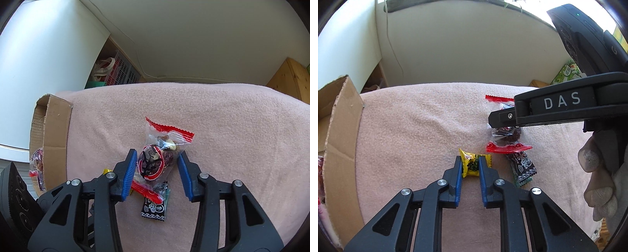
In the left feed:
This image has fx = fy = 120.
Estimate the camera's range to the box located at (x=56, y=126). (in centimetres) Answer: Maybe 17.5 centimetres.
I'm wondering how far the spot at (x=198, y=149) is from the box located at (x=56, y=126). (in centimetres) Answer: That's roughly 25.1 centimetres.
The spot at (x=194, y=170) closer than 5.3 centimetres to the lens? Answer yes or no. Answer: No
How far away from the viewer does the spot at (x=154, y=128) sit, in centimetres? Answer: It's roughly 13.8 centimetres from the lens.
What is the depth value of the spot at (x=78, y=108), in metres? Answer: It's 0.207 metres away.
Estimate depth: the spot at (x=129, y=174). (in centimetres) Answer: The camera is 8.7 centimetres from the spot at (x=129, y=174).
